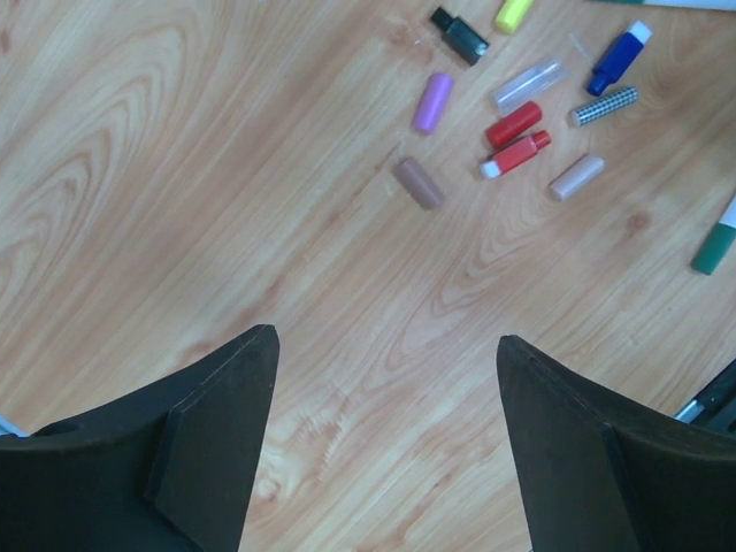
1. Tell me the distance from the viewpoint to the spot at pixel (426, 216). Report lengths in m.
0.29
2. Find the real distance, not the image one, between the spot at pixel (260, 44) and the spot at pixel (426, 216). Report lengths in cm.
13
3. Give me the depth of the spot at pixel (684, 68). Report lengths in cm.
27
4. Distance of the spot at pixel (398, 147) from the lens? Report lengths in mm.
279
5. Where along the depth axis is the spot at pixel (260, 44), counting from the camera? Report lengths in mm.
267
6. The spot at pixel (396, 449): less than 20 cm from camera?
nope
